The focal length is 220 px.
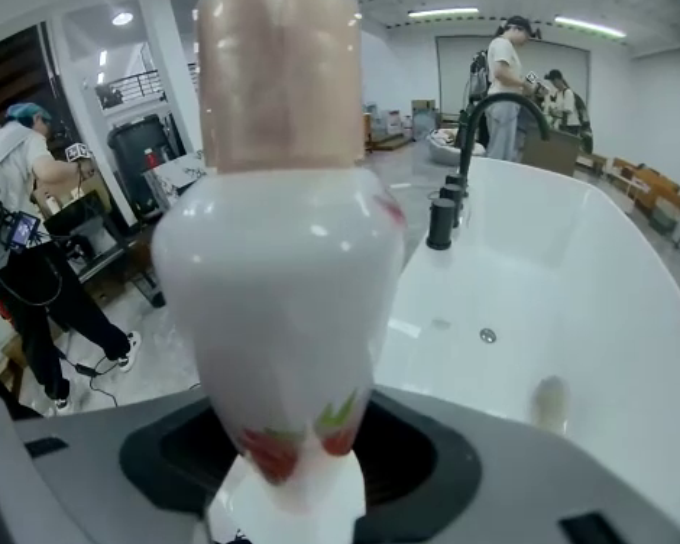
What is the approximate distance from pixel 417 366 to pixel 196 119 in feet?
8.171

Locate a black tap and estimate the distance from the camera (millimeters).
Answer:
[466,161], 548 millimeters

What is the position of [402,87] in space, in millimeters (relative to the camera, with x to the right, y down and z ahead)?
(1610, -4185, 4213)

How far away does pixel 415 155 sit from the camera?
348.6 cm

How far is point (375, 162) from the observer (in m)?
3.340

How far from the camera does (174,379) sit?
0.770 metres

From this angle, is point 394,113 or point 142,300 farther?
point 394,113

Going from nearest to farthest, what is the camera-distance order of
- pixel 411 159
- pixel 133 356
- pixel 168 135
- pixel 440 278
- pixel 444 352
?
1. pixel 444 352
2. pixel 440 278
3. pixel 133 356
4. pixel 168 135
5. pixel 411 159

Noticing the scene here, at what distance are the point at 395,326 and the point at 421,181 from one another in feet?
8.359

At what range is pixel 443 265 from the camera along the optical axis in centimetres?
38.1

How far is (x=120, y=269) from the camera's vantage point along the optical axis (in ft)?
4.555

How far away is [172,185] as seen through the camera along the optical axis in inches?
49.85

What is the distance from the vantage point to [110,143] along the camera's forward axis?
4.004 feet

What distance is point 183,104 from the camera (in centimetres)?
139.3

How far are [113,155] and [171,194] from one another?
1136 millimetres

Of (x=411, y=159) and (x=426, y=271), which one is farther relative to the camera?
(x=411, y=159)

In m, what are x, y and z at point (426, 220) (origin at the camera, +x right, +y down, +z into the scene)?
(0.679, -0.398, 1.690)

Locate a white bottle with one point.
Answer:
(287, 281)

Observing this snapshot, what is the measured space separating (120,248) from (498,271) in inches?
84.80
